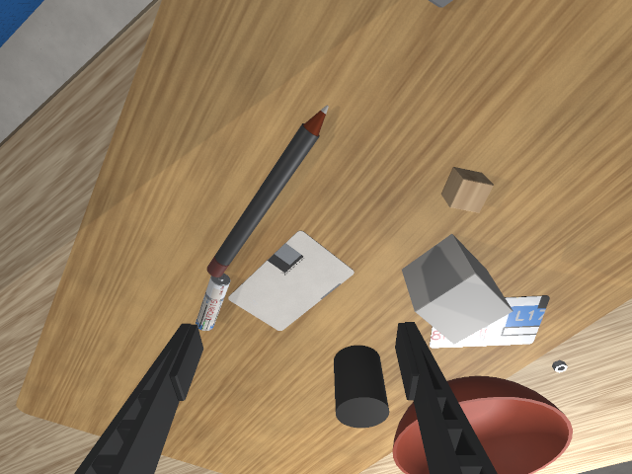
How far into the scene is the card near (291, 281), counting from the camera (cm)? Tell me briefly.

The depth is 26.5 cm.

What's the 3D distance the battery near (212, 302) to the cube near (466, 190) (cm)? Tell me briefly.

~18.6 cm

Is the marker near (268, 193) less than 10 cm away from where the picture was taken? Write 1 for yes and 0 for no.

0

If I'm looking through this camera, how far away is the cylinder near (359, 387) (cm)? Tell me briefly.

That's 26.9 cm.

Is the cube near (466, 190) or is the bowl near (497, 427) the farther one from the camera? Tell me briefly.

The bowl is deeper.

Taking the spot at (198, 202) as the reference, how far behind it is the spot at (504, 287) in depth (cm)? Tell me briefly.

That's about 3.7 cm.

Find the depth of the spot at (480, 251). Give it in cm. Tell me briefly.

Estimated at 25.0 cm.

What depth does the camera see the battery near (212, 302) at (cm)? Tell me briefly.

The camera is 25.9 cm from the battery near (212, 302).

